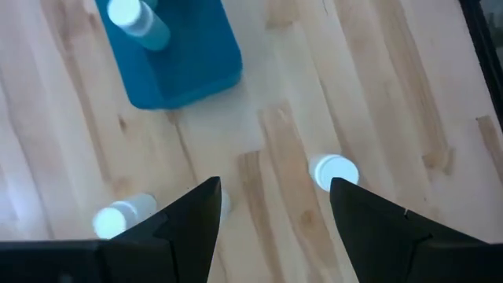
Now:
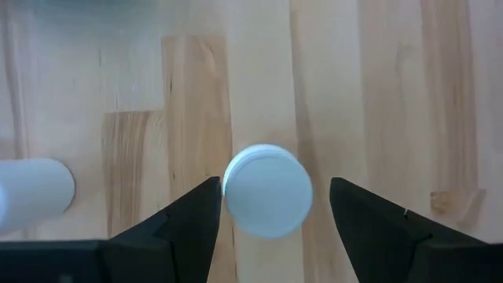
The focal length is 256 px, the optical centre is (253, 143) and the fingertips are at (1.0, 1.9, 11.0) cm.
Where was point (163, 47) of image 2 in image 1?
[258, 115]
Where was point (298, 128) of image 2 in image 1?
[339, 140]
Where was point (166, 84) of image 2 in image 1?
[264, 134]
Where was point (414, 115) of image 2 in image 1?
[402, 115]
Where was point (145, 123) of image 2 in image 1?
[258, 156]
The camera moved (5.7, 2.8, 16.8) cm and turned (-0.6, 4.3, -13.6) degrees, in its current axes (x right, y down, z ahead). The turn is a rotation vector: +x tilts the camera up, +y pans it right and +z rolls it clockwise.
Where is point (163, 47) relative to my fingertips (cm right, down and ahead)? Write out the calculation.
Match in image 1: (258, 115)
Lens distortion: small
Without the rotation = (258, 115) rotated by (0.6, -4.3, 13.6) degrees = (246, 112)
Disparity in x = 246 − 163 = 83 px
Pixels from centre = 246 − 253 = -7 px
Depth = (focal length × move right − pixels from centre × move ahead) ÷ disparity = (256 × 5.7 − (-7) × 16.8) ÷ 83 = (1459.2 − (-117.6)) ÷ 83 = 1576.8 ÷ 83 = 19.0 cm
Right of the camera = (x − centre x) × depth ÷ focal length = (163 − 253) × 19.0 ÷ 256 = -6.7 cm
Down from the camera = (y − centre y) × depth ÷ focal length = (47 − 143) × 19.0 ÷ 256 = -7.1 cm
From the fingertips = (right, down, depth) − fingertips = (-6.7, -7.1, 19.0) − (1.0, 1.9, 11.0) = (-7.7, -9.0, 8.0) cm
Between the fingers? no
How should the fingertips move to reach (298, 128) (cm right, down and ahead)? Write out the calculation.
Match in image 1: (339, 140)
Lens distortion: small
Without the rotation = (339, 140) rotated by (0.6, -4.3, 13.6) degrees = (317, 155)
Disparity in y = 155 − 128 = 27 px
Pixels from centre = 155 − 143 = 12 px
Depth = (focal length × move down − pixels from centre × move ahead) ÷ disparity = (256 × 2.8 − 12 × 16.8) ÷ 27 = (716.8 − 201.6) ÷ 27 = 515.2 ÷ 27 = 19.1 cm
Right of the camera = (x − centre x) × depth ÷ focal length = (298 − 253) × 19.1 ÷ 256 = 3.4 cm
Down from the camera = (y − centre y) × depth ÷ focal length = (128 − 143) × 19.1 ÷ 256 = -1.1 cm
From the fingertips = (right, down, depth) − fingertips = (3.4, -1.1, 19.1) − (1.0, 1.9, 11.0) = (2.4, -3.0, 8.1) cm
Between the fingers? no
